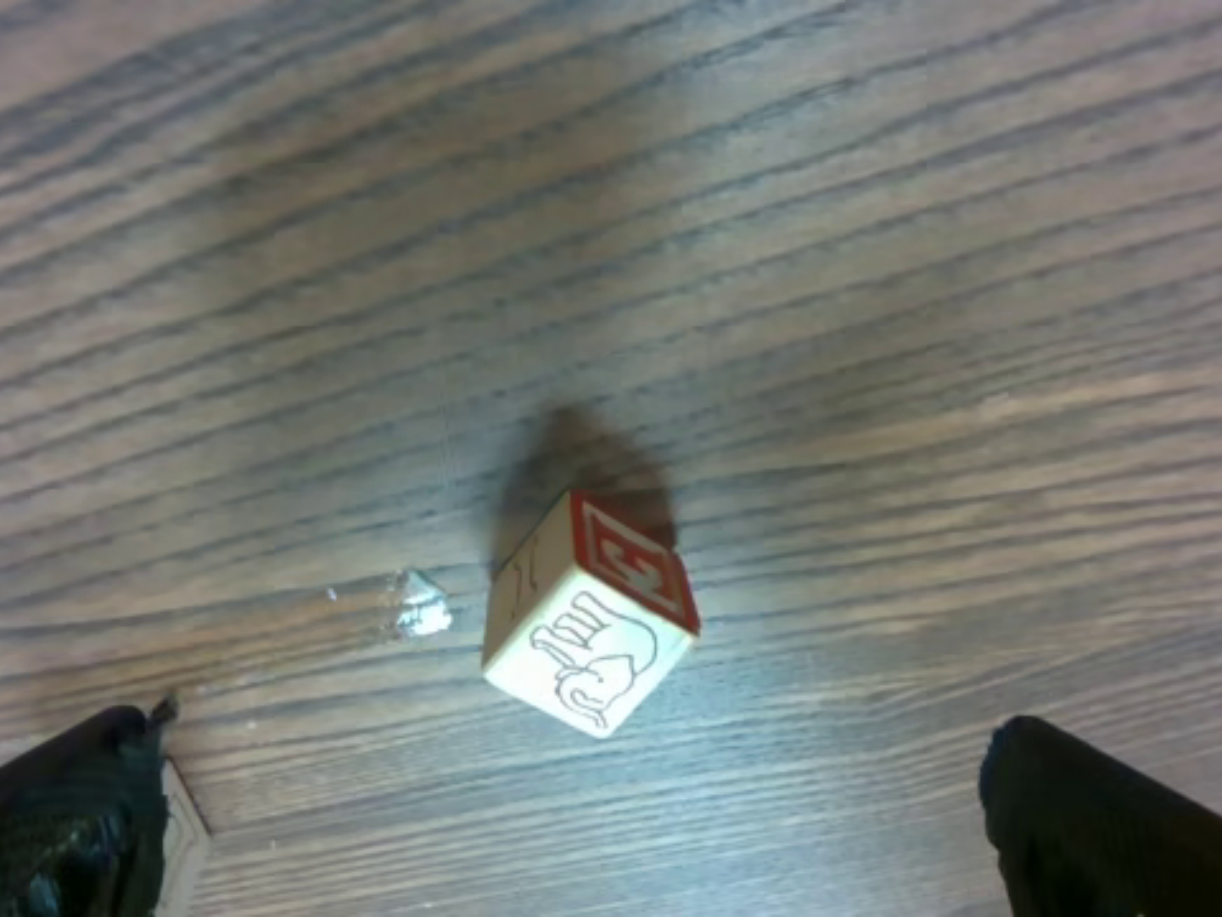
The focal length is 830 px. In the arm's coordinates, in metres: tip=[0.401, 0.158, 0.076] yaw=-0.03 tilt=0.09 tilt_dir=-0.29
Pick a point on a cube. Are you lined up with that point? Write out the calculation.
Cube: at (591, 612)
Spot straight below the gripper: (558, 453)
Offset right in the picture ≈ 0.005 m
Offset up in the picture ≈ -0.017 m
Picture right, in the arm's axes = (cos(yaw), sin(yaw)) = (cos(-0.03), sin(-0.03)) = (1.000, -0.030)
Picture up, in the arm's axes = (-sin(yaw), cos(yaw)) = (0.030, 1.000)
Move = offset right × picture right + offset up × picture up = 0.005 × (1.000, -0.030) + (-0.017) × (0.030, 1.000) = (0.004, -0.017) m
Goal = tip + move = (0.401, 0.158) + (0.004, -0.017) = (0.405, 0.141) m
Distance to move = √(0.004² + (-0.017)²) = 0.017 m
Lined up (within 0.02 m)? 0.017 < 0.02, so yes
